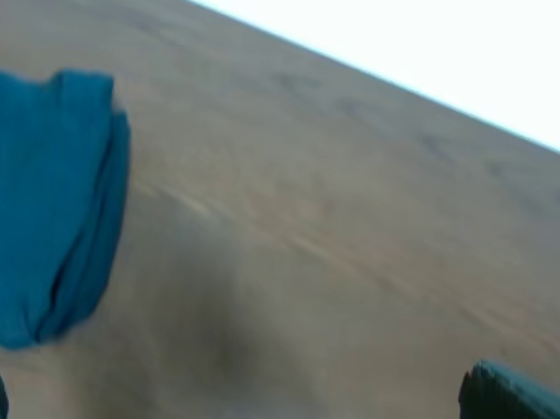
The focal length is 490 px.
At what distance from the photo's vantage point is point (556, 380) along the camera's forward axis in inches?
18.22

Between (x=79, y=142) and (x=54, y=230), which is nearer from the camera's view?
(x=54, y=230)

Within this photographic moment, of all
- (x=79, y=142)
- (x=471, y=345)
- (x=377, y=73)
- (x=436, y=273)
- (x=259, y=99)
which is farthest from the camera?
(x=377, y=73)

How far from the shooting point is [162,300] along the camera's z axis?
378 mm

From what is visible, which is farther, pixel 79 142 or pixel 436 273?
pixel 436 273

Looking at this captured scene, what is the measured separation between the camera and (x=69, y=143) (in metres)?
0.389

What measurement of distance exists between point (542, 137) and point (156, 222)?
56.1 centimetres

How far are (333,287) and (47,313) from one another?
24.4 cm

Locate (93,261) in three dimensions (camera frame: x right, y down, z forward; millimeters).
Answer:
(-141, 39, 354)

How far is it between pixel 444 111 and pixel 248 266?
0.408m

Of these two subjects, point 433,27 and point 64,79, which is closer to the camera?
point 64,79

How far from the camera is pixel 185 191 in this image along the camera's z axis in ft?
1.491

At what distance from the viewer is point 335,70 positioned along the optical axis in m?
0.665

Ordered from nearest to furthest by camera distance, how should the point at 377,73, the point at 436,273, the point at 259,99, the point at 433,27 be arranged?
the point at 436,273 < the point at 259,99 < the point at 433,27 < the point at 377,73

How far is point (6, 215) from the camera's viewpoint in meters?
0.330

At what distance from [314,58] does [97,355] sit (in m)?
0.486

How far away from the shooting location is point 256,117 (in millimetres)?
554

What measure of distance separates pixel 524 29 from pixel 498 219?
0.770 ft

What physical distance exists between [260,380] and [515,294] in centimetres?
29.7

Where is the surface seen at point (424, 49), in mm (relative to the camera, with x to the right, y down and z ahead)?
(186, -207, 651)

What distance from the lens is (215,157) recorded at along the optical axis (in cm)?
49.5

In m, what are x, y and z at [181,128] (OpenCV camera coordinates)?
(-0.104, -0.084, 0.503)

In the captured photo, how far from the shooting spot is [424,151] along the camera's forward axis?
0.618 meters
